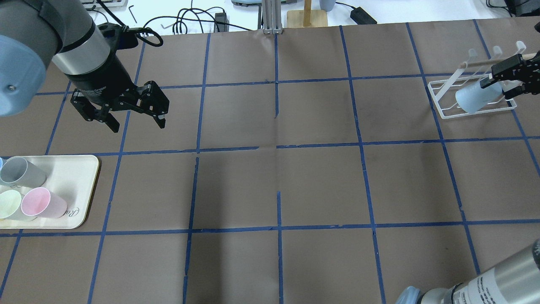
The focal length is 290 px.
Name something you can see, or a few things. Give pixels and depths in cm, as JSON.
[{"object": "black power adapter", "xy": [360, 17], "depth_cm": 115.7}, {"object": "pink cup", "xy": [38, 201], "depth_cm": 80.8}, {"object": "cream white cup", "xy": [11, 201], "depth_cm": 80.5}, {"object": "wooden mug tree stand", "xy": [307, 17], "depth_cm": 114.2}, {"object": "grey cup", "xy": [17, 171], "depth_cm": 84.3}, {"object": "cream serving tray", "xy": [74, 177], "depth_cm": 87.4}]
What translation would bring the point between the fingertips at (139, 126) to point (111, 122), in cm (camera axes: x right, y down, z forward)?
-4.5, -0.5, -1.9
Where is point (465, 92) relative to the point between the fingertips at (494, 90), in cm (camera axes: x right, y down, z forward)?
-4.0, -0.4, 4.9
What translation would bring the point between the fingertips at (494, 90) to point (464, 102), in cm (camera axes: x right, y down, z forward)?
-4.3, 2.1, 5.1
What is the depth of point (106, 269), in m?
0.767
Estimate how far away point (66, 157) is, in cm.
90.2
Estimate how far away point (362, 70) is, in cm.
98.3
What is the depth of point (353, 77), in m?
0.978
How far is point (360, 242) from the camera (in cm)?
76.2
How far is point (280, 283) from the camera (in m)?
0.725
